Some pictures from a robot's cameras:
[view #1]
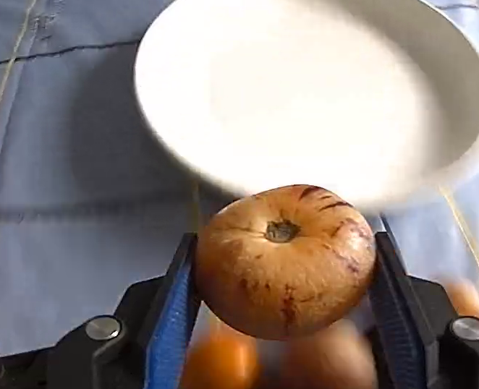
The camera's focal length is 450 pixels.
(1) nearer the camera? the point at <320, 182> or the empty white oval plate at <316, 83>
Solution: point at <320, 182>
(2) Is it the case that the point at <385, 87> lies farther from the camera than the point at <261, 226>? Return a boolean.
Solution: True
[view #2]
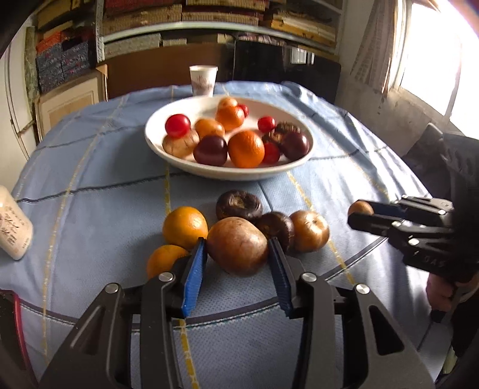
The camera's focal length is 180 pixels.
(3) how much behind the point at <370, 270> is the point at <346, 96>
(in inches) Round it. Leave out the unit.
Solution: 44
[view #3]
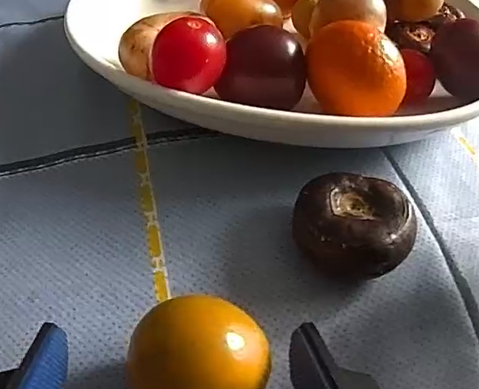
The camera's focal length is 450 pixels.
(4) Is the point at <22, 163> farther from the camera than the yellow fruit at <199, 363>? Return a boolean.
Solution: True
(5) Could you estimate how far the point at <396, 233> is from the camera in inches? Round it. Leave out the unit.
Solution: 5
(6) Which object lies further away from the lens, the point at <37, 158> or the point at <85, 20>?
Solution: point at <85, 20>
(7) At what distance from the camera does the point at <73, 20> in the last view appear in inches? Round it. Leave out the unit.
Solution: 8
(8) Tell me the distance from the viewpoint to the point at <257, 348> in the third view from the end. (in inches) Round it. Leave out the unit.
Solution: 8
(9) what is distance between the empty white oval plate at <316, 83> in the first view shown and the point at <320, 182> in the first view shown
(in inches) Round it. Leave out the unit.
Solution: 4
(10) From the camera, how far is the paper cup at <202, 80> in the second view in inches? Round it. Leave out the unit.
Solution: 15
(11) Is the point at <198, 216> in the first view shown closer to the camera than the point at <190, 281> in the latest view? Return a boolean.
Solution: False
